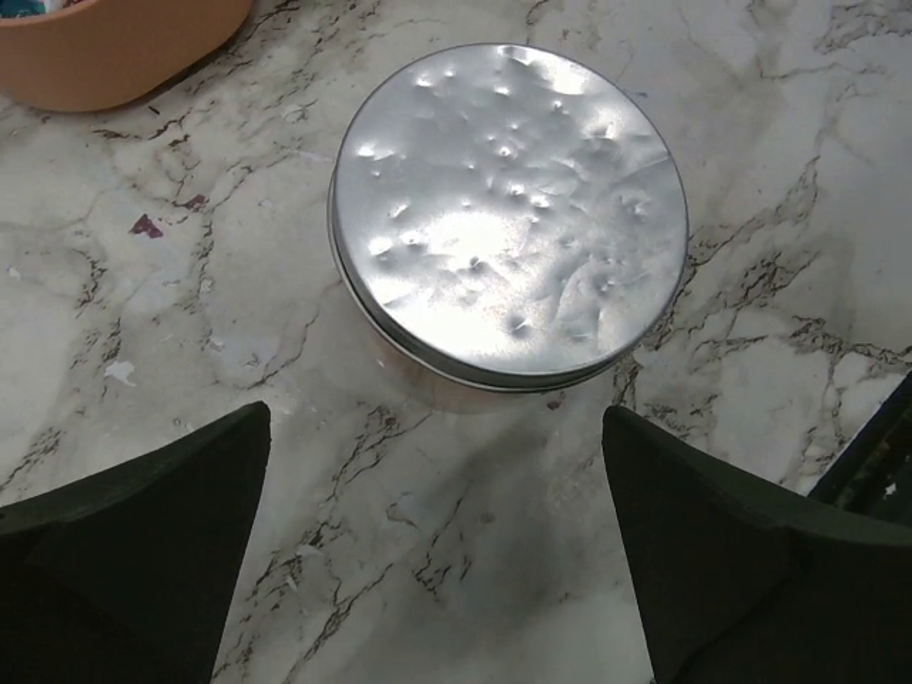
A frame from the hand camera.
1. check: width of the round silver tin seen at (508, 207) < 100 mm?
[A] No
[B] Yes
[B]
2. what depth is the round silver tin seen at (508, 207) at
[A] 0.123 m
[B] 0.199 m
[A]
